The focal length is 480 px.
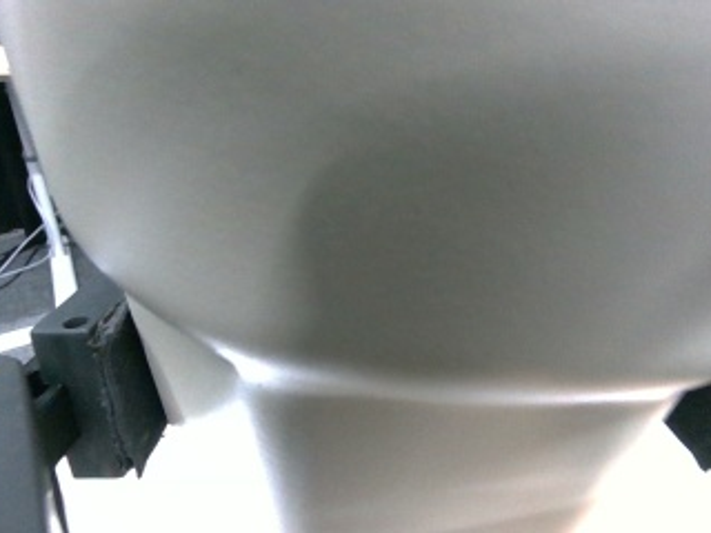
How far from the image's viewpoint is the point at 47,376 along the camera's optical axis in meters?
0.075

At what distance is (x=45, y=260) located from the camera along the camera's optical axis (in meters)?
1.711

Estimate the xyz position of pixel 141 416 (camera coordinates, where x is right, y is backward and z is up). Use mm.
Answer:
(-35, -80, -25)

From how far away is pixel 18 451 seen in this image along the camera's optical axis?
58mm

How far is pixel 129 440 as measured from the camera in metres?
0.078

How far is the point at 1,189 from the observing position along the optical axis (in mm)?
1692

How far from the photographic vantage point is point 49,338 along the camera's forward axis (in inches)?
2.82

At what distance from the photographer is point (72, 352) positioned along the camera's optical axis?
2.82 inches

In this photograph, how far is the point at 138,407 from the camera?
3.13 inches

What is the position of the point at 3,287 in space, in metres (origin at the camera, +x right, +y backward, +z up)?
(-1.144, -1.583, -0.069)

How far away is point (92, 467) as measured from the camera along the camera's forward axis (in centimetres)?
7.9
